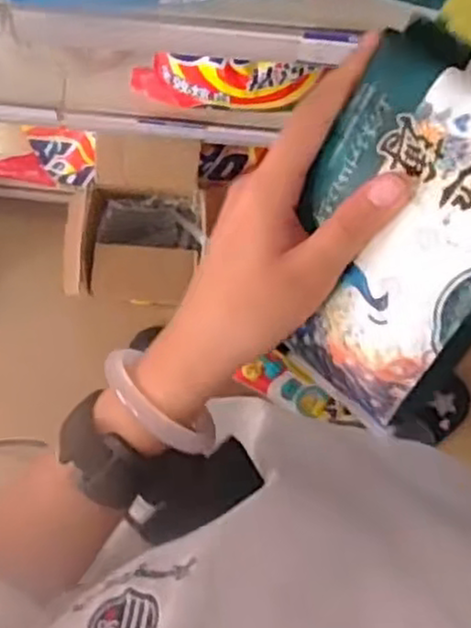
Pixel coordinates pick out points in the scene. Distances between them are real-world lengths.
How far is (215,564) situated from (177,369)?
84mm

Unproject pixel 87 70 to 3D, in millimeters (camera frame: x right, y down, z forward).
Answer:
(-186, -306, 855)

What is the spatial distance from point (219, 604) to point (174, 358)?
105mm

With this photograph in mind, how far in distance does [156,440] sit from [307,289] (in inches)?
3.92

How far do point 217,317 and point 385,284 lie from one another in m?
0.071

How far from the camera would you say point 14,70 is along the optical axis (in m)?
0.860

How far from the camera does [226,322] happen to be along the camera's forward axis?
314 mm

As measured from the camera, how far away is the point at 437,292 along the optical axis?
293 millimetres

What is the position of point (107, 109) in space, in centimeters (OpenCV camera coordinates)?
(-16.9, -27.0, 90.5)

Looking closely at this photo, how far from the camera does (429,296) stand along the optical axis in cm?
29.5

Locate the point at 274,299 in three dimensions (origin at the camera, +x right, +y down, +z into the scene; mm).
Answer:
(16, -7, 309)

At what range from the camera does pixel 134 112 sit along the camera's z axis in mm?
907

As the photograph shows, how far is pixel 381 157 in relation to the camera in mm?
293

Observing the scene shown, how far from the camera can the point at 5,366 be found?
1511mm

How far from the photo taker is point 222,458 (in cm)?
37.7

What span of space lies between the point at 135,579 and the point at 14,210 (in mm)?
1255

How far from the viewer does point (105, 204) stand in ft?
3.508
